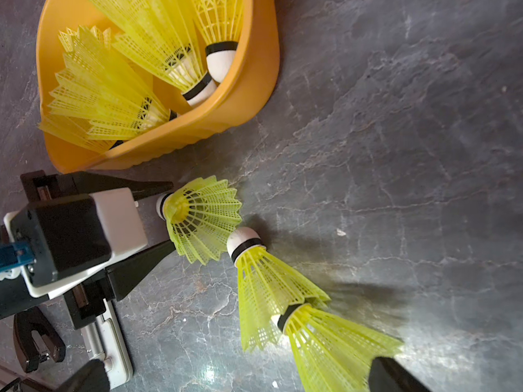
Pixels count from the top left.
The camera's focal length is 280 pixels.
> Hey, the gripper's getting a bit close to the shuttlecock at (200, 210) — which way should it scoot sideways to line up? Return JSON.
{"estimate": "left"}
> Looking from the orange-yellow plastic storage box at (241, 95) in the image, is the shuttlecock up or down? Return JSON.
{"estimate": "down"}
